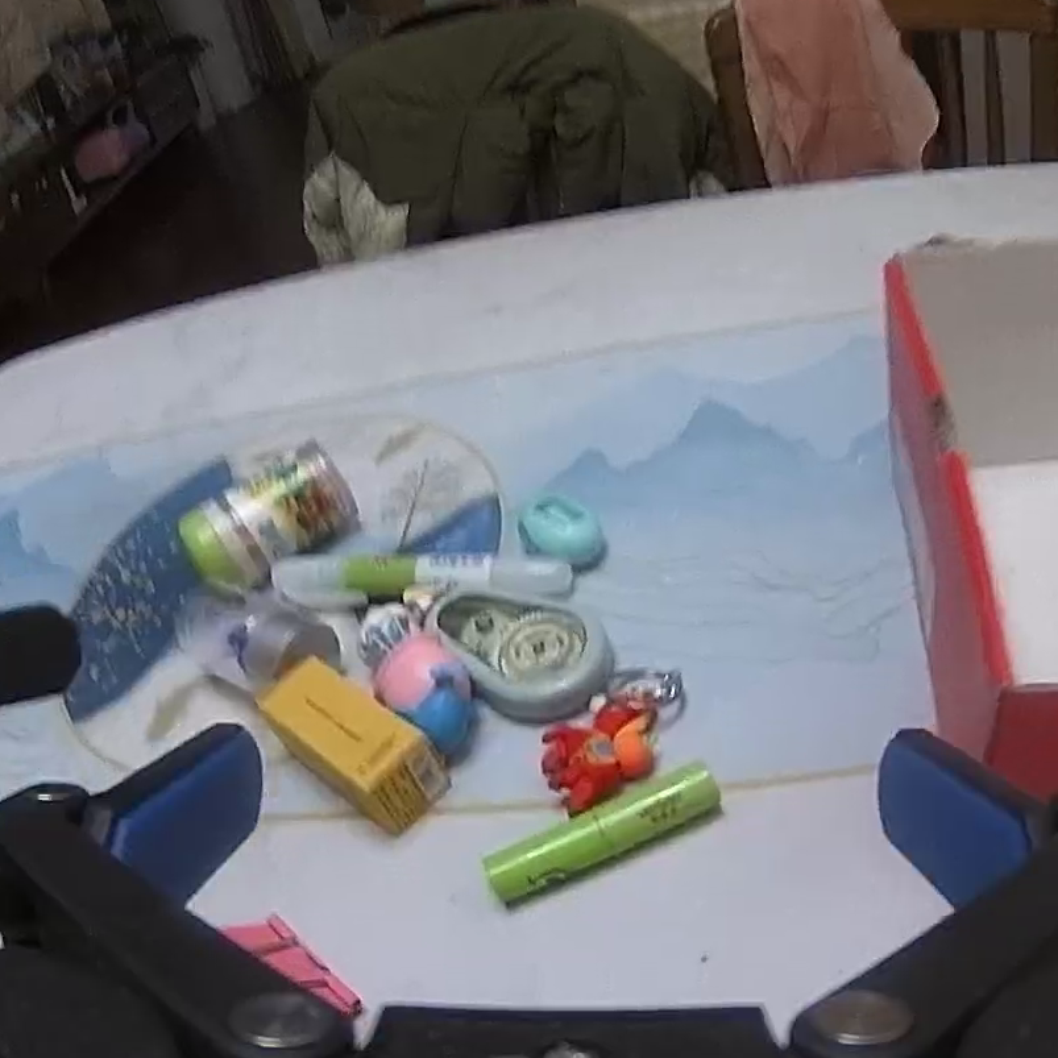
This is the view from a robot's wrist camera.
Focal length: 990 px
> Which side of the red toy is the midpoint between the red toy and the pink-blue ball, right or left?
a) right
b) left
b
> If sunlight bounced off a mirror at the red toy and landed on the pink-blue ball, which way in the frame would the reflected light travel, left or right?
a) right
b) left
b
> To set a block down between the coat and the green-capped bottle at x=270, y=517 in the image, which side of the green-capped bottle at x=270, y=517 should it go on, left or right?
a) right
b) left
a
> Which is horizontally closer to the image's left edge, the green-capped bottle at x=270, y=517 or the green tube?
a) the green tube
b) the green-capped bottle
b
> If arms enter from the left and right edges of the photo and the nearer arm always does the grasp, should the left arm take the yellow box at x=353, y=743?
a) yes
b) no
a
